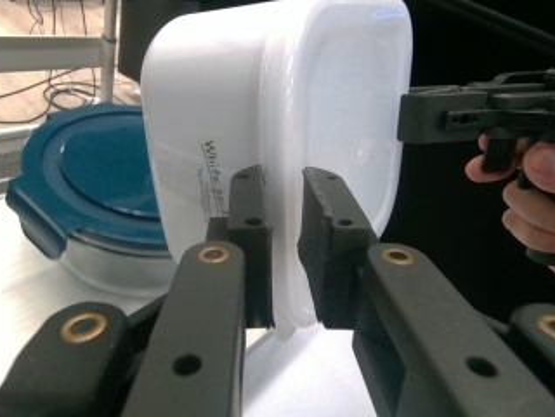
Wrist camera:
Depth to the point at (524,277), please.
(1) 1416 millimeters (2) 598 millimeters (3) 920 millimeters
3
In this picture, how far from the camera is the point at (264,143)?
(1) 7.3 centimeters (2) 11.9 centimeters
2
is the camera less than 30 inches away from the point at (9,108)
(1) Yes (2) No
2
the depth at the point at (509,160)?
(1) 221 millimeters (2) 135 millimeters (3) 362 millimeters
1
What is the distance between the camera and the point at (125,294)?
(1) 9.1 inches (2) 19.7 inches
1
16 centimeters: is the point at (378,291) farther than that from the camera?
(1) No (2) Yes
1
